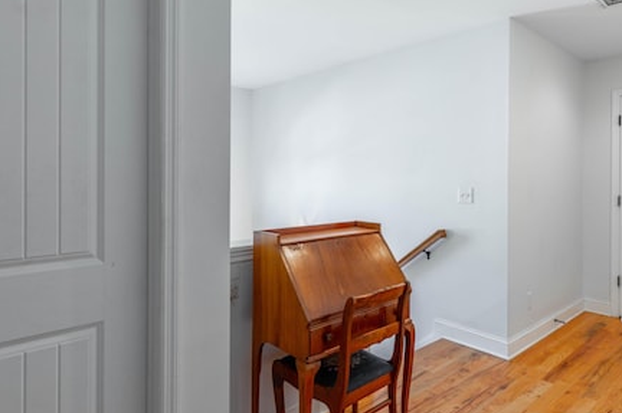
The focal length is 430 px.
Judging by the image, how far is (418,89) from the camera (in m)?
3.52

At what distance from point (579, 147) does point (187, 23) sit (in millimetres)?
3869

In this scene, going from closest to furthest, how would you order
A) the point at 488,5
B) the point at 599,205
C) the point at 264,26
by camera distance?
the point at 488,5 → the point at 264,26 → the point at 599,205

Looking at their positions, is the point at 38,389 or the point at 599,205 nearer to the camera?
the point at 38,389

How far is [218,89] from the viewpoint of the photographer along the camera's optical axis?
1.43 m

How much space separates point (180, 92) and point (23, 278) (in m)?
0.66

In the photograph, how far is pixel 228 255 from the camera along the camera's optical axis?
1516 millimetres

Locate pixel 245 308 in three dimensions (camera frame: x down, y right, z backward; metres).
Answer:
(0.47, -0.30, -2.09)

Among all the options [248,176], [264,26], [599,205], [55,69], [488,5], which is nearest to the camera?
[55,69]

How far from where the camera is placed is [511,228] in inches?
119

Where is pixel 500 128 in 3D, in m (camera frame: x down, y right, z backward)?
(-0.56, 1.35, -2.99)

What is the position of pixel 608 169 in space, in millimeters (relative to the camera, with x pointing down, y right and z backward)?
(-344, 2705, -3796)

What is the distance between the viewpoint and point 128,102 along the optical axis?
1.33m

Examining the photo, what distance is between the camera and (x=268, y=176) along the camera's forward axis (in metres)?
5.35

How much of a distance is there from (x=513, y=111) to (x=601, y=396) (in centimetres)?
185

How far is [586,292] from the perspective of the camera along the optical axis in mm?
4002

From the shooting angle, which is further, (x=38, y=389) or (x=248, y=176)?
(x=248, y=176)

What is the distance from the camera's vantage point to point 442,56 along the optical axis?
10.9 ft

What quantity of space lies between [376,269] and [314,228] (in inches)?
15.6

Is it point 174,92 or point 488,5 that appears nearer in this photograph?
point 174,92

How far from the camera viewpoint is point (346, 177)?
4.27 m

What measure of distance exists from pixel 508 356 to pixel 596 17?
2.44m

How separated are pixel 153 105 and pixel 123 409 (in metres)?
0.93
